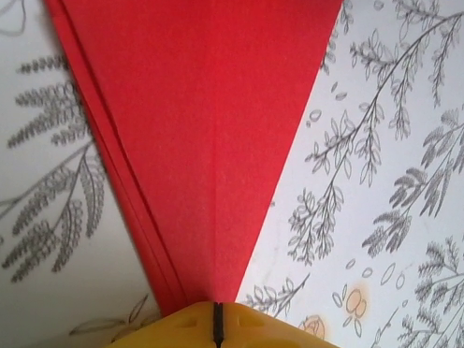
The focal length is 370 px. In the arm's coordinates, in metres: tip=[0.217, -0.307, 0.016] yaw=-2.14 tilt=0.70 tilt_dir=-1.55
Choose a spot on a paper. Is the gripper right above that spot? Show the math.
Paper: at (208, 104)
Where the gripper would land: (210, 317)
Offset right in the picture ≈ -0.001 m
Offset up in the picture ≈ 0.055 m
Picture right, in the arm's axes = (cos(yaw), sin(yaw)) = (cos(-2.14), sin(-2.14)) = (-0.539, -0.842)
Picture up, in the arm's axes = (-sin(yaw), cos(yaw)) = (0.842, -0.539)
Move = offset right × picture right + offset up × picture up = -0.001 × (-0.539, -0.842) + 0.055 × (0.842, -0.539) = (0.047, -0.029) m
New position = tip + move = (0.217, -0.307) + (0.047, -0.029) = (0.264, -0.336) m
Distance to move = √(0.047² + (-0.029)²) = 0.055 m
Lined up (within 0.02 m)? 0.055 ≥ 0.02, so no
